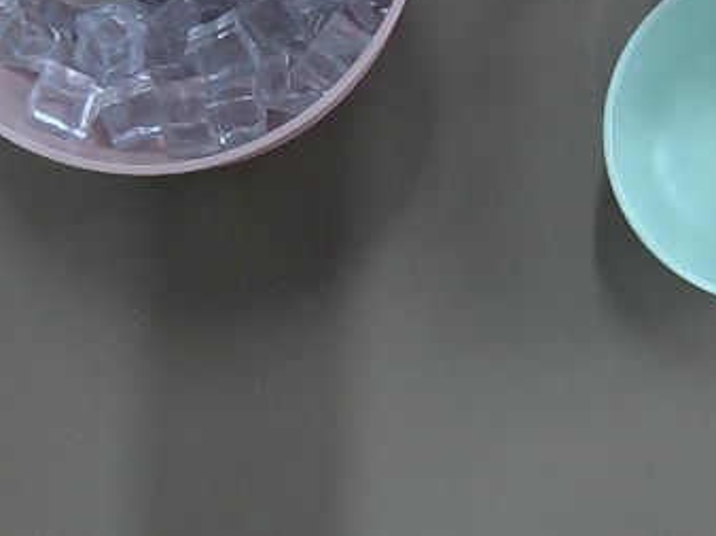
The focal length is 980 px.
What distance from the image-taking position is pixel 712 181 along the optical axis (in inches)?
16.29

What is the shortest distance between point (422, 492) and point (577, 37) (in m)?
0.212

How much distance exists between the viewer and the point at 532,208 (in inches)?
16.89

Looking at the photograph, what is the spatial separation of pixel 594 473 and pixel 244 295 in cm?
17.2

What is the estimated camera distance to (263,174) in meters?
0.444

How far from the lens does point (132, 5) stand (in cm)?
38.9

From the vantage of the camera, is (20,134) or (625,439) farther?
(625,439)

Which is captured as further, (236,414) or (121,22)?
(236,414)

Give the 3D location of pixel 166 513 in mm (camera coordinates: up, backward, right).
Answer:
(-109, -438, -85)

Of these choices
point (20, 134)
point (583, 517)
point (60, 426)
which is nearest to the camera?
point (20, 134)

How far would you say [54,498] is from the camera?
444 millimetres

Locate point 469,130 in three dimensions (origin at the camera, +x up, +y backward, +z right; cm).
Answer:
(6.1, -43.4, 4.9)

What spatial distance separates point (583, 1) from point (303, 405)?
0.715 ft

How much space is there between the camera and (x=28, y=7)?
39.7cm

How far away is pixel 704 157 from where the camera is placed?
41.5 centimetres

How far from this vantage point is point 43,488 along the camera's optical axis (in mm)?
445

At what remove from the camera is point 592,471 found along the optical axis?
0.419 meters

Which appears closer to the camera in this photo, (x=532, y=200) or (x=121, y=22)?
(x=121, y=22)

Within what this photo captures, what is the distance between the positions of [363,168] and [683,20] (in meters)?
0.148

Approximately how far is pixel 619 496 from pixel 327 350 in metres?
0.142

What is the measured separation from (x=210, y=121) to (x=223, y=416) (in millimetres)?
133

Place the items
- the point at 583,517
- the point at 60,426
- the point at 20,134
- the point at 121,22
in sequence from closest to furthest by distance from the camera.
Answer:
the point at 20,134, the point at 121,22, the point at 583,517, the point at 60,426

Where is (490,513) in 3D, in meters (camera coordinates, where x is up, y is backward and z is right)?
(-0.107, -0.422, 0.058)
